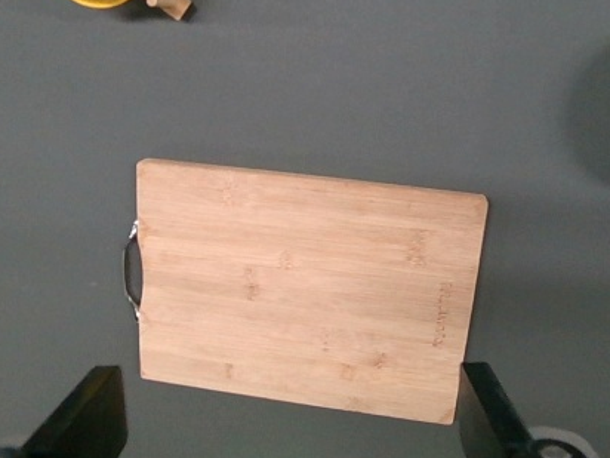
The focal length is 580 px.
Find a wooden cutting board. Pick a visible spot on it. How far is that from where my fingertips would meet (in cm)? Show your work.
Where the fingertips would meet: at (294, 401), depth ≈ 16.4 cm
Wooden cutting board: at (307, 289), depth ≈ 55.7 cm
Ahead = object depth − fingertip depth = 55.7 − 16.4 = 39.3 cm
Right of the fingertips ≈ -1.2 cm
Down from the fingertips ≈ 4.0 cm
Straight-line distance = √(ahead² + right² + down²) = √(39.3² + (-1.2)² + 4.0²) = 39.5 cm
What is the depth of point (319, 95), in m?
0.521
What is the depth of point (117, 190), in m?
0.568
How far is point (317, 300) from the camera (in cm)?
55.8
